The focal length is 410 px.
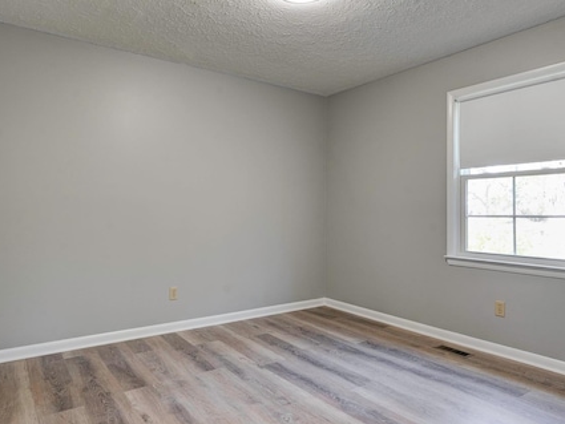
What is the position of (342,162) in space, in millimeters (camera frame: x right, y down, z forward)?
(698, -577, 4772)

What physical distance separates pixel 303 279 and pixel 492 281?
2.10m

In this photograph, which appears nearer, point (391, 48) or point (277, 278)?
point (391, 48)

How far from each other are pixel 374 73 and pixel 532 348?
2.81m

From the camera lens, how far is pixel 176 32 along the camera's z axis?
10.5ft

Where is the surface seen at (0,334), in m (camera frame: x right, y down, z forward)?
(-2.10, 0.91, 3.04)

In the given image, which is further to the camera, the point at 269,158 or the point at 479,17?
the point at 269,158

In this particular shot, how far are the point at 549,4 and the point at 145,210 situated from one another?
3.46 meters

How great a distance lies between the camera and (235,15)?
291 cm

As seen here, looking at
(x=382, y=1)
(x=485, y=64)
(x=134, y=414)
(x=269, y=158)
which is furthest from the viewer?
(x=269, y=158)

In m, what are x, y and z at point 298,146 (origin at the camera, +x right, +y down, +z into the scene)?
(0.18, -0.76, 4.77)

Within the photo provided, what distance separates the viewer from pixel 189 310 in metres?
3.94

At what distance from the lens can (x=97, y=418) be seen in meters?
2.23

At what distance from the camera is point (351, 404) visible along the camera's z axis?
7.94ft

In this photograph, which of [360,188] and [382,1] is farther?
[360,188]

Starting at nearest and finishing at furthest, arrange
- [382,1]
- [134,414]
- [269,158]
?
1. [134,414]
2. [382,1]
3. [269,158]

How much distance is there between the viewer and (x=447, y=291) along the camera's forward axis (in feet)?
11.9

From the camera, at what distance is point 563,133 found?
2.91 meters

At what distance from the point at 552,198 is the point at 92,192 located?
3.61m

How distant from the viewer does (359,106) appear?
14.9ft

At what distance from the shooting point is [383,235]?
4.26 m

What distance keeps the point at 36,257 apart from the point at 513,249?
376cm

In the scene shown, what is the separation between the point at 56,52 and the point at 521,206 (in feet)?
12.8
